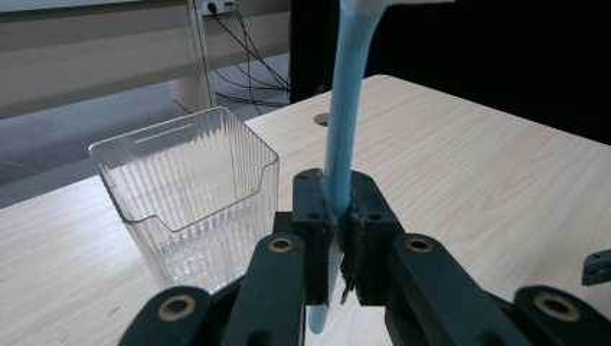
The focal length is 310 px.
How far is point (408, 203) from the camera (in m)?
0.348
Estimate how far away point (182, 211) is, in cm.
29.2
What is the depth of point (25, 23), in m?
1.117
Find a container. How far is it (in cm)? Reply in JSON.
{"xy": [188, 169], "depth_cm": 27.7}
